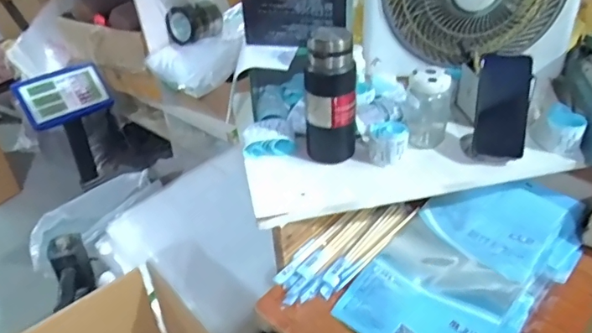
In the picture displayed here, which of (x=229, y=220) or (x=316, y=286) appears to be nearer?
(x=316, y=286)

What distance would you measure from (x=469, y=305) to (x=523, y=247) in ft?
0.491

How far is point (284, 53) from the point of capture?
0.763m

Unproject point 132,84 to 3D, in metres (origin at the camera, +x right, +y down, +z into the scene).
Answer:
(-0.513, -0.260, 1.486)

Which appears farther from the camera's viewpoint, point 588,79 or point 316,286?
point 588,79

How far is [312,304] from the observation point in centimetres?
70.1

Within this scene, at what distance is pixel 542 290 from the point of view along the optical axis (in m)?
0.698

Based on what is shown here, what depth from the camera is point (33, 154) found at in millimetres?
1885

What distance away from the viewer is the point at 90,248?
1.143 metres

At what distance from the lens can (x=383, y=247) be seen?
0.768 m

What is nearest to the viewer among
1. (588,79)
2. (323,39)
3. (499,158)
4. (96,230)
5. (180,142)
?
(323,39)

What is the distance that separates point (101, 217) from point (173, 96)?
0.423 meters

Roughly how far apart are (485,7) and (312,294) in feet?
1.914

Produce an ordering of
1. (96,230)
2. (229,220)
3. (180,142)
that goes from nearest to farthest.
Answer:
(229,220)
(96,230)
(180,142)

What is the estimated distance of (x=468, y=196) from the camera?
834 millimetres

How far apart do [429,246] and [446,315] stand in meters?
0.130

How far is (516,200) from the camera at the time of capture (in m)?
0.805

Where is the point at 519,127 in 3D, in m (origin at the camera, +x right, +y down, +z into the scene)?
(0.351, -0.061, 0.736)

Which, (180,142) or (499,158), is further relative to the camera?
(180,142)

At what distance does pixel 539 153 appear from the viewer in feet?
2.559

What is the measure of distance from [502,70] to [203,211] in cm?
68.5

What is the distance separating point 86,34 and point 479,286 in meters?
1.275

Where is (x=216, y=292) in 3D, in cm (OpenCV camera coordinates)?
(-15.4, 24.4, 94.5)
